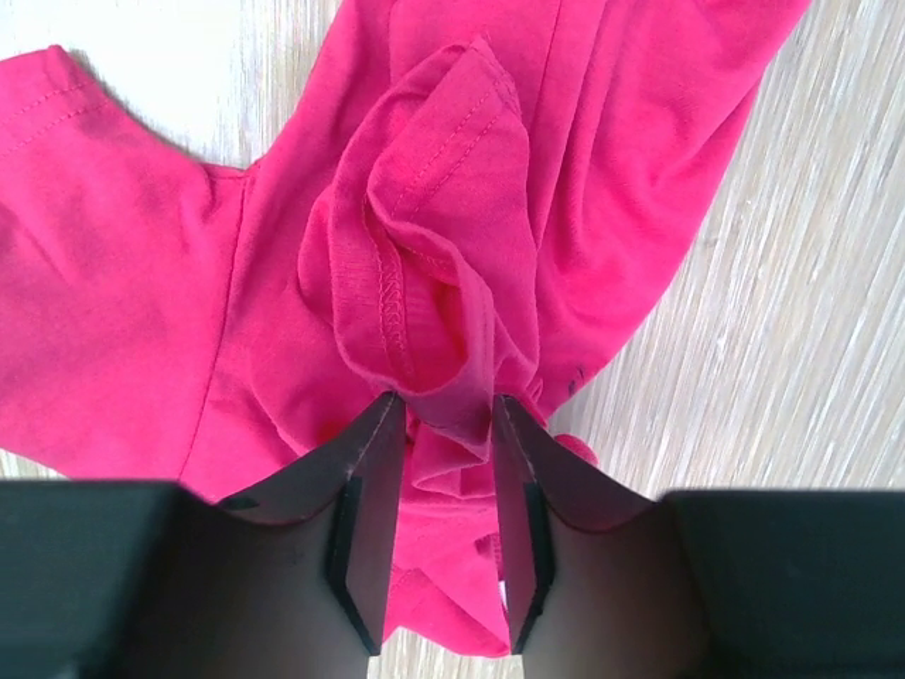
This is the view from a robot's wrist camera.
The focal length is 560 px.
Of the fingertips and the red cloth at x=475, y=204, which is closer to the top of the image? the red cloth at x=475, y=204
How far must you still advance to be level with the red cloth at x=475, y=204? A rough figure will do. 3 in
